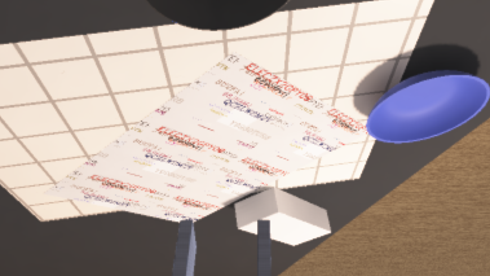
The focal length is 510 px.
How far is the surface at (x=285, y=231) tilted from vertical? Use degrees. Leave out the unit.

90

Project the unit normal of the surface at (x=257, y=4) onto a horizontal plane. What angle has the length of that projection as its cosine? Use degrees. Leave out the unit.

30

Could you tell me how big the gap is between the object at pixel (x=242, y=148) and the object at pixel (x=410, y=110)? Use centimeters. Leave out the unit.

2.1

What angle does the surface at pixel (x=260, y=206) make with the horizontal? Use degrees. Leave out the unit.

90

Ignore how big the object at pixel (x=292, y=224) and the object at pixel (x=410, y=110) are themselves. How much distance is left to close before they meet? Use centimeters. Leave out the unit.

16.5

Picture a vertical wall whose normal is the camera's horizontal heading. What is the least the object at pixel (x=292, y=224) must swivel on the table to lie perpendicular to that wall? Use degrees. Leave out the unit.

33

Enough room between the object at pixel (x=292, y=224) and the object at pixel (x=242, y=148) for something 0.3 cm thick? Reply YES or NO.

YES

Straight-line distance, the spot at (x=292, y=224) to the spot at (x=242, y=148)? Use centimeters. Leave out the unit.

17.4

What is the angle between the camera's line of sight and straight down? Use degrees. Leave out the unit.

61

